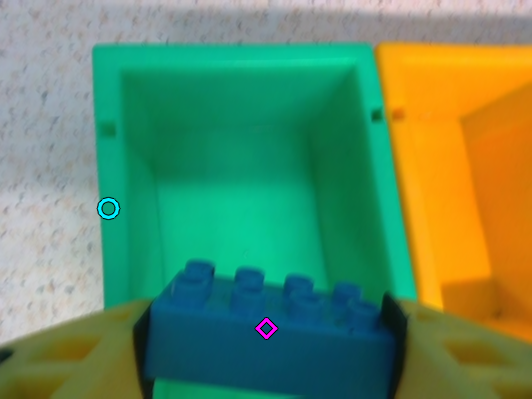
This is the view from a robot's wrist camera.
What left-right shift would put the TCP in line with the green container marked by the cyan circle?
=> Left by 5.9 cm.
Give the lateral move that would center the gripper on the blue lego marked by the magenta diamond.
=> Left by 0.1 cm.
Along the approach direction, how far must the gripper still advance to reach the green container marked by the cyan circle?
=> About 3.5 cm.
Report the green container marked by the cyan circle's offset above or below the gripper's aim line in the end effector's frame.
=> Up by 1.6 cm.
